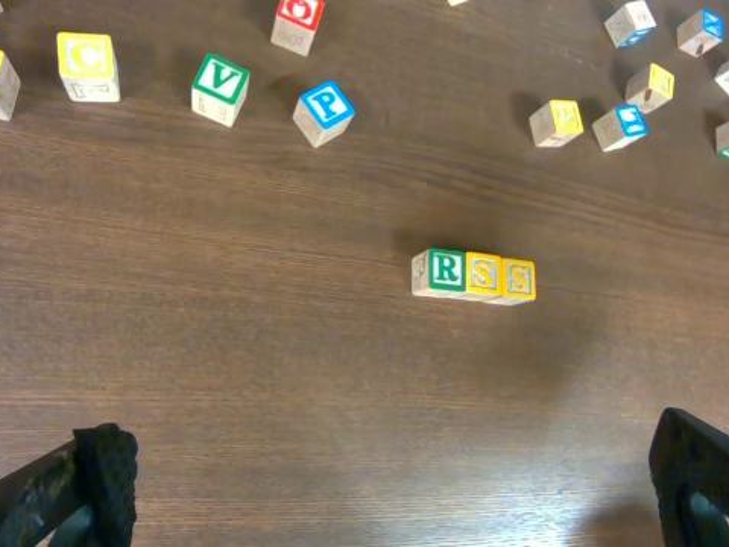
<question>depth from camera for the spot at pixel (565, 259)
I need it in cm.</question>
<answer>43.3 cm</answer>
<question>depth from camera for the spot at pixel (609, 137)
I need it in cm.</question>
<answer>46.4 cm</answer>
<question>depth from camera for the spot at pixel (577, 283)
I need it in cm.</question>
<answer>43.1 cm</answer>
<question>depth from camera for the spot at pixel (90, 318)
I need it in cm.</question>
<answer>30.7 cm</answer>
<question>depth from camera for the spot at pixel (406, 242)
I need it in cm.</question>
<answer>38.6 cm</answer>
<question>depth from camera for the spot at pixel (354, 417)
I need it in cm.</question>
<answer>34.6 cm</answer>
